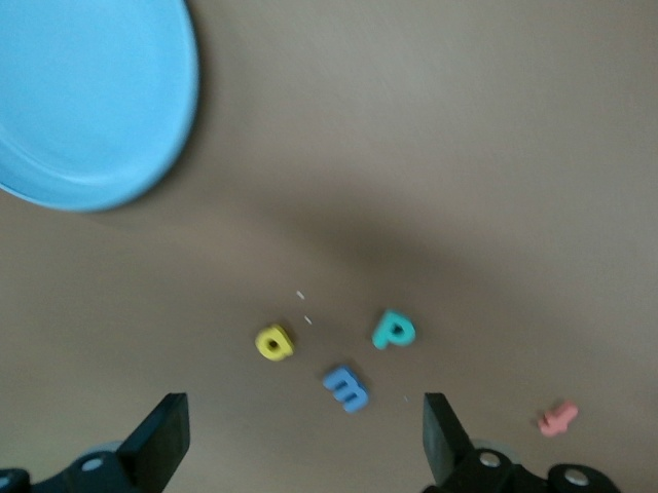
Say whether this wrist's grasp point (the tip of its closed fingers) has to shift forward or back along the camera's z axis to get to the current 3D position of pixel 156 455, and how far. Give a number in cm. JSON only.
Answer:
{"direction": "back", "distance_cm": 4.2}

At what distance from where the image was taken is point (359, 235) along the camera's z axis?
296mm

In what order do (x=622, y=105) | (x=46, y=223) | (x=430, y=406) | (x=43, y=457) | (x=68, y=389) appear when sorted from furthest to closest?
(x=43, y=457), (x=68, y=389), (x=46, y=223), (x=622, y=105), (x=430, y=406)

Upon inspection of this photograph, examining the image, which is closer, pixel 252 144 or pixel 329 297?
pixel 252 144

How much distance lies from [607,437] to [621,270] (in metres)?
0.15

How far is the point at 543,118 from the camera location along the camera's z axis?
0.860ft

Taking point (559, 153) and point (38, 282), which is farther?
point (38, 282)

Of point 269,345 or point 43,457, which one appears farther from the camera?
point 43,457

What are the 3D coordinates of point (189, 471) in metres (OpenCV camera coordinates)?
(-0.136, 0.211, 0.377)

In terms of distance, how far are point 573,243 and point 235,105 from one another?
25.9 centimetres

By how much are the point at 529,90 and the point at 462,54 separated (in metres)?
0.05

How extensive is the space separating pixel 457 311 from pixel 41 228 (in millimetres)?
335

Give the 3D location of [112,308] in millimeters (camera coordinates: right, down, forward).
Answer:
(-184, 48, 332)

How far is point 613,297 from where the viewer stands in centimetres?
29.4

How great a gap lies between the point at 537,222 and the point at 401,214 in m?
0.10

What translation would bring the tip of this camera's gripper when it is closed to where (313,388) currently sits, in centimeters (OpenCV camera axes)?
(-0.6, 5.5, 17.4)

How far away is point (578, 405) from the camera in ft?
1.06

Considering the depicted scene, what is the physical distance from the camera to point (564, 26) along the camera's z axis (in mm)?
246

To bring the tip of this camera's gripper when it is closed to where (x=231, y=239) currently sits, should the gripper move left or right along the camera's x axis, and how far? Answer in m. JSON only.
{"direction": "left", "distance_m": 0.066}

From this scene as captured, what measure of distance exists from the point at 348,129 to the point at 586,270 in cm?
20.1

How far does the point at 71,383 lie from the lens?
0.36 m

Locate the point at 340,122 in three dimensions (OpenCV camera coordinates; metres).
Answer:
(0.006, -0.088, 0.274)

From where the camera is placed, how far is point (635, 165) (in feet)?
0.87

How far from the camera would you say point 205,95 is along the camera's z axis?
27.5 cm

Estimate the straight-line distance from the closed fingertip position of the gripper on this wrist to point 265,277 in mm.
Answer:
159

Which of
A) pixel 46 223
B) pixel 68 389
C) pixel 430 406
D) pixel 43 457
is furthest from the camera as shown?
pixel 43 457

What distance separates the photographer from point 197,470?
0.38 meters
